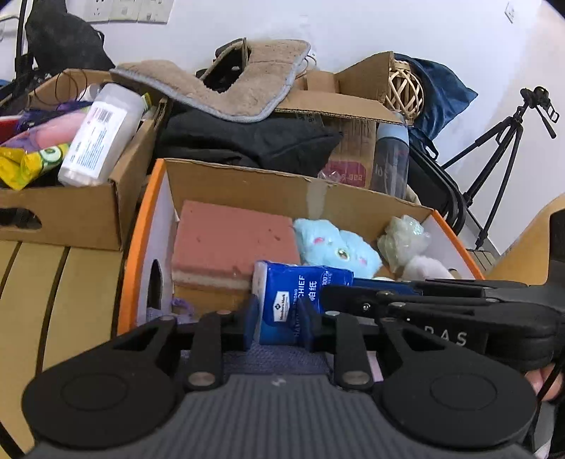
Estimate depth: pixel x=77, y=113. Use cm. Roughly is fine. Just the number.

20

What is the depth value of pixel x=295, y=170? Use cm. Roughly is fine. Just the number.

29

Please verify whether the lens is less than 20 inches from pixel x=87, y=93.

yes

